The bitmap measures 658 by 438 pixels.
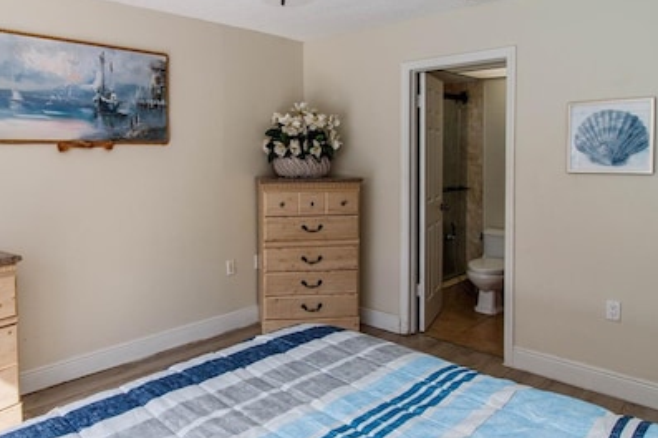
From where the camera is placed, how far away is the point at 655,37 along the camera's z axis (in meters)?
3.40

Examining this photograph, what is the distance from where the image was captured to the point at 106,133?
11.6 ft

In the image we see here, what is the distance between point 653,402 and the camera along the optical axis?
3.45 metres

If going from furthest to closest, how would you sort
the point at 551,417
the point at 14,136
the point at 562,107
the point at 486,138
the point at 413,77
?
the point at 486,138, the point at 413,77, the point at 562,107, the point at 14,136, the point at 551,417

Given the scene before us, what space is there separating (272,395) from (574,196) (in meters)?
2.59

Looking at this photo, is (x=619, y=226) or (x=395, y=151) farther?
(x=395, y=151)

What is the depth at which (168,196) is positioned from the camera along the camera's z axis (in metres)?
3.97

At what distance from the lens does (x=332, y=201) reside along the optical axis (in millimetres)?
4307

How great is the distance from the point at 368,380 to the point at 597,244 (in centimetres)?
223

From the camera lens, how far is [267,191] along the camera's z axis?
4.18m

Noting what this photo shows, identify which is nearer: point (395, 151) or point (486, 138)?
point (395, 151)

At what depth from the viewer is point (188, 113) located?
13.4 feet

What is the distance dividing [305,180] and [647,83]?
2116 mm

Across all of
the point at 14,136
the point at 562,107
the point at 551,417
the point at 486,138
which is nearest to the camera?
the point at 551,417

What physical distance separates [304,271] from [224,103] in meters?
1.37

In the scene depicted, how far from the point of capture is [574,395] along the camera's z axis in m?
3.55

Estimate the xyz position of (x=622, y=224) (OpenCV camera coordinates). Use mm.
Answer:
(1626, 46, 3538)

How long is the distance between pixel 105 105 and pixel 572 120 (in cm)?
279

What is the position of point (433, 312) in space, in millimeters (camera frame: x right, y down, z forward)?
(853, 789, 4973)

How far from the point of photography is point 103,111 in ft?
11.5

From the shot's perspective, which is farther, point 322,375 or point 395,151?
point 395,151

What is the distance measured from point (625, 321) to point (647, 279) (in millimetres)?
266

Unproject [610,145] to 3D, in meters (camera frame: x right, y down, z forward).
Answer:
(1.55, -0.40, 3.55)
